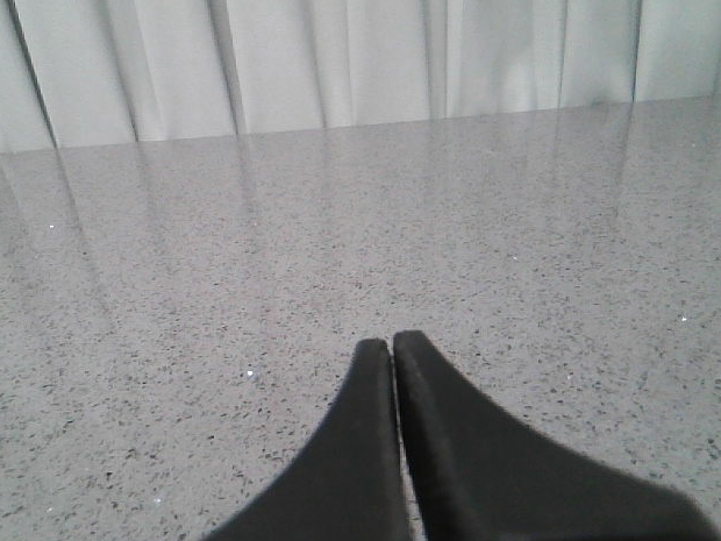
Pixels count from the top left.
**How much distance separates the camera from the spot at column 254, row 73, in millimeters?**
683 millimeters

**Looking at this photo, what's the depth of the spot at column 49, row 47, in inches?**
26 inches

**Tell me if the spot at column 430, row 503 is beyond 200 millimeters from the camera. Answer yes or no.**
no

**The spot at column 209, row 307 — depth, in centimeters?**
34 centimeters

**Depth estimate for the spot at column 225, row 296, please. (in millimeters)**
349 millimeters

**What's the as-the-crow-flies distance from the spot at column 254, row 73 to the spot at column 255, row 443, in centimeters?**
55 centimeters

